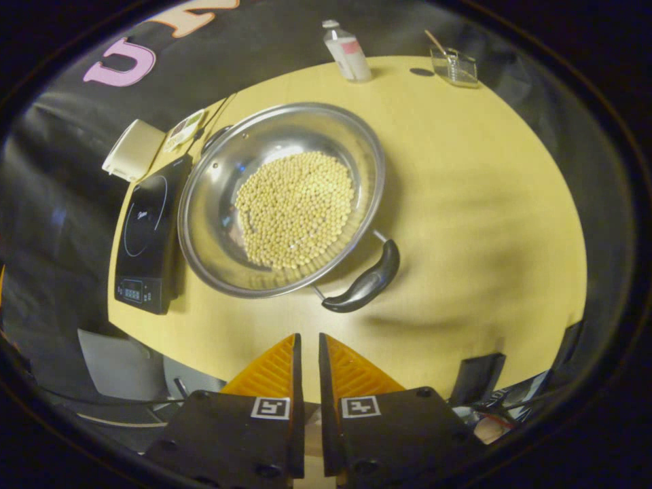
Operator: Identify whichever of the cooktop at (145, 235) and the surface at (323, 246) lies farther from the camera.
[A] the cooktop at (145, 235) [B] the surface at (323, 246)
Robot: A
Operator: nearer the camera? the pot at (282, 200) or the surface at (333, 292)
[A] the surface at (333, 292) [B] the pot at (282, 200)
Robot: A
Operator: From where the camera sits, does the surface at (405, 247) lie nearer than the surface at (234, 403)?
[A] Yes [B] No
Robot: B
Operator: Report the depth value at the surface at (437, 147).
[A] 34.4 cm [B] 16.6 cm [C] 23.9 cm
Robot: C
